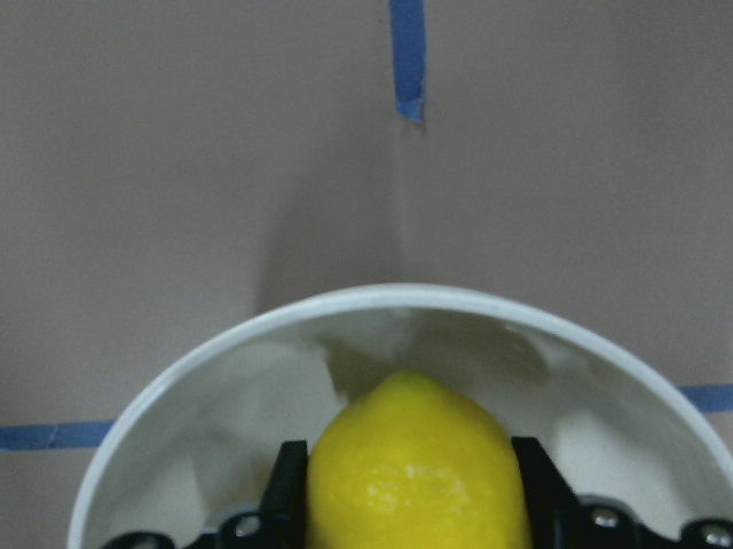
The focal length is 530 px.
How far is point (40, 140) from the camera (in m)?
0.17
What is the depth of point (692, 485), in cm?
16.2
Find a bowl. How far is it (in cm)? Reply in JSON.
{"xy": [189, 452], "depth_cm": 14.6}
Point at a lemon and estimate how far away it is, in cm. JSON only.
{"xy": [414, 469], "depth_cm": 12.6}
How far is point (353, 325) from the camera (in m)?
0.16
